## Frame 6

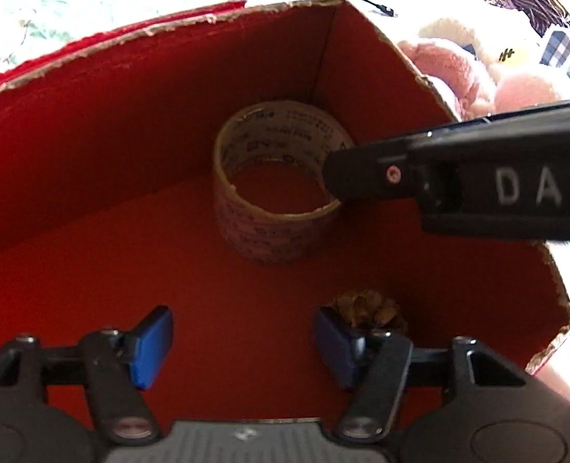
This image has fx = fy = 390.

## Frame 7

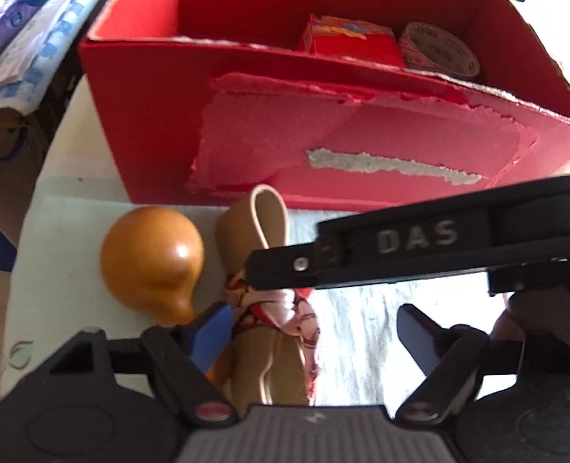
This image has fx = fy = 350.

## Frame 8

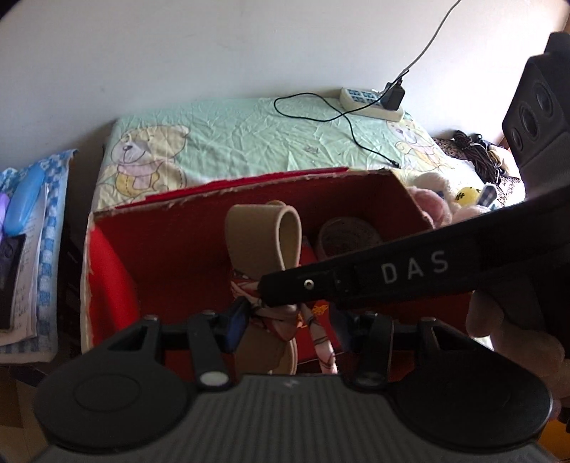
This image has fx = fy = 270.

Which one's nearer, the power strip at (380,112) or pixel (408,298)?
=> Pixel (408,298)
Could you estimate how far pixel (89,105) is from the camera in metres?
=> 0.389m
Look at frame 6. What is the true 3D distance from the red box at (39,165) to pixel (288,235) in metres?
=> 0.138m
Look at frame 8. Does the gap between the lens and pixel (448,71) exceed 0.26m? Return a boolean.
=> True
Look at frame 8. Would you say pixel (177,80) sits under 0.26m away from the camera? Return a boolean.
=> False
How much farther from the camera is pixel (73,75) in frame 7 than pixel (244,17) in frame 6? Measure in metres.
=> 0.328m
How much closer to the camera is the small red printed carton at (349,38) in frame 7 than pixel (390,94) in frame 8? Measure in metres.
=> 0.284m
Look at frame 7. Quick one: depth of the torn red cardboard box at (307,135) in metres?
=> 0.161m
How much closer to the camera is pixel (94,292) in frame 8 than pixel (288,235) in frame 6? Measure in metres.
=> 0.064m
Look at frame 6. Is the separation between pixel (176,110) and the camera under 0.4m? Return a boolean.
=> True
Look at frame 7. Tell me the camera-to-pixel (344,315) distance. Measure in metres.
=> 0.212m
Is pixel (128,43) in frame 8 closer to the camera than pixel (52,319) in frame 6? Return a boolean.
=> False
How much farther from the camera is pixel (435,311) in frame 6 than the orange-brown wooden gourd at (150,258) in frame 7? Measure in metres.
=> 0.039m
